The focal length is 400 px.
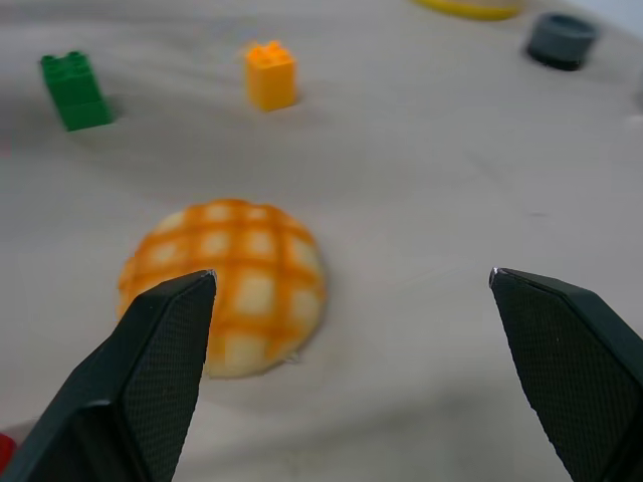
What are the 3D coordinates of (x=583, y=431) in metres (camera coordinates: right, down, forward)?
(0.046, 0.033, 0.067)

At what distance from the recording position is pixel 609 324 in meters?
0.067

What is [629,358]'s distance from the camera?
60 millimetres

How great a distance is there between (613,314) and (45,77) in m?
0.320

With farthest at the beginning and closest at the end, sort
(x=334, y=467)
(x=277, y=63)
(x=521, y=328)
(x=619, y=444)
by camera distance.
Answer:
1. (x=277, y=63)
2. (x=334, y=467)
3. (x=521, y=328)
4. (x=619, y=444)

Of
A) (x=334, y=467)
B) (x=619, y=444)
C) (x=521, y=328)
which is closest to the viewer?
(x=619, y=444)

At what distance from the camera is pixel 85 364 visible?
0.062m

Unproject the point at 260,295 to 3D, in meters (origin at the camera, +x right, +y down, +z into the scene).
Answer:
(-0.023, 0.023, 0.165)

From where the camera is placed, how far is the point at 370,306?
7.95 inches

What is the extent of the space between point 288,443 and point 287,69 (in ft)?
0.846

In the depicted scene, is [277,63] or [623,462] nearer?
[623,462]

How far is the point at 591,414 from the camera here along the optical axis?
0.215ft

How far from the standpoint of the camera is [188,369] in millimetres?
80

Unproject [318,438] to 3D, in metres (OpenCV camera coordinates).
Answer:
(0.001, 0.081, 0.162)

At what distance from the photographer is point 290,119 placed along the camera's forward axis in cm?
31.3

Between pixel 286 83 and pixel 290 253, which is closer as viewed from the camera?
pixel 290 253

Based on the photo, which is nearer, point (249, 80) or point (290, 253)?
point (290, 253)

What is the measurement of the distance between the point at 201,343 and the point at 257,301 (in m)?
0.074

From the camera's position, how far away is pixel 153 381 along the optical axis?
0.064 m

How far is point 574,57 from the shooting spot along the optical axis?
1.323ft

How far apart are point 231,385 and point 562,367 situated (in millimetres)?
134
